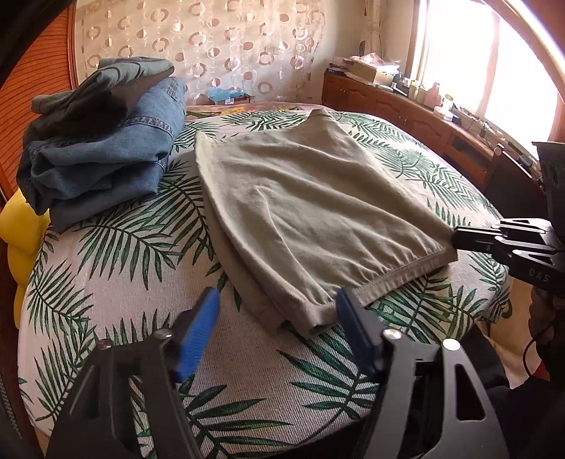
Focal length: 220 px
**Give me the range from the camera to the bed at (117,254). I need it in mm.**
About 148 millimeters

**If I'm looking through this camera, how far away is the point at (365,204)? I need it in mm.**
About 171 millimeters

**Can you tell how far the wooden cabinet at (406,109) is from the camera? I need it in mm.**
About 1146 millimeters

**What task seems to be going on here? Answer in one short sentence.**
Someone seems to be folding clothes with grippers.

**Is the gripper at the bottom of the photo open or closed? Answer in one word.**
Open

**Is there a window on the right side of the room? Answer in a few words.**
Yes, there is.

